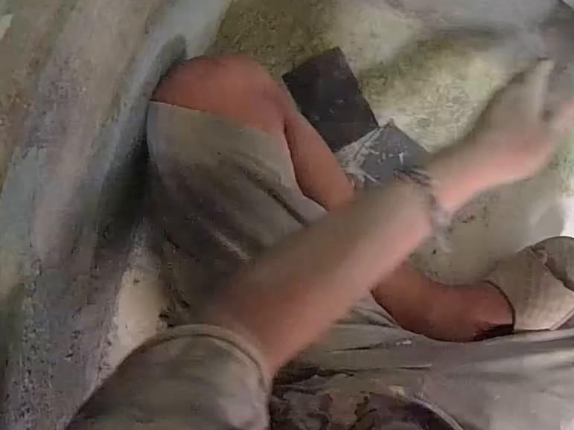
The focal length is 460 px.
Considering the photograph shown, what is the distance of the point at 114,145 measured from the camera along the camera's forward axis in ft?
1.143

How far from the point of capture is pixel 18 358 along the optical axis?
0.874 ft

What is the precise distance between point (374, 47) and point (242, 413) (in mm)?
463

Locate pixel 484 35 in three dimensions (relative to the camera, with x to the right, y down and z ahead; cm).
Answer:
(22.7, -21.8, 48.0)

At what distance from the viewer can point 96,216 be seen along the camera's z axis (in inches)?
14.21

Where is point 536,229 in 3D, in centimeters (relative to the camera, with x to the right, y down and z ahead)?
(33.8, 1.6, 55.8)

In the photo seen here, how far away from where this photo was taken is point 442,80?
1.790ft

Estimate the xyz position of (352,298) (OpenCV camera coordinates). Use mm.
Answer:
(49, 62, 335)

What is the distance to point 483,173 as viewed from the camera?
0.302 meters

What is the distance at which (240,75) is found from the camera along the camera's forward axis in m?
0.399

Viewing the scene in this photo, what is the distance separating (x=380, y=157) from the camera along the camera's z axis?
541 mm

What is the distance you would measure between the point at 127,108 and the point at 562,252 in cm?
50.4

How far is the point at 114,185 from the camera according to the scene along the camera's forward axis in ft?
1.263

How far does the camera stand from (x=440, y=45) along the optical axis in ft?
1.751
